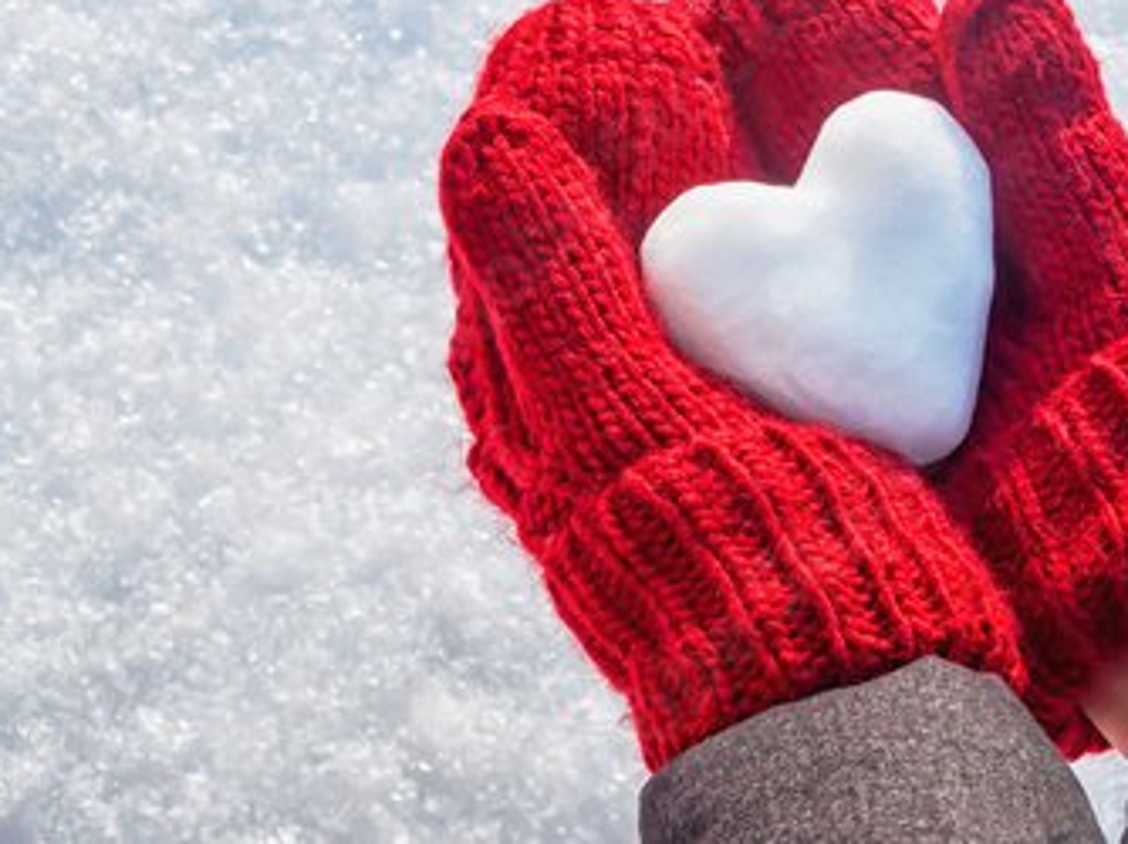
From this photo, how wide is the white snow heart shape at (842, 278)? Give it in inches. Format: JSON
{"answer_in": 3.2}
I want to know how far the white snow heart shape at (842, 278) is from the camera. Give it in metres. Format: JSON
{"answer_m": 0.634}
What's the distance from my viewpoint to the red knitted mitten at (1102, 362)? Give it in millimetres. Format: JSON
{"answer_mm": 624}
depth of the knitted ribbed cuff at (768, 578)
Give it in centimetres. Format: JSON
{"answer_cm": 58.7}
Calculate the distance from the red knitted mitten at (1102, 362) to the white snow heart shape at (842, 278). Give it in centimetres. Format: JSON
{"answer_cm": 6.4}
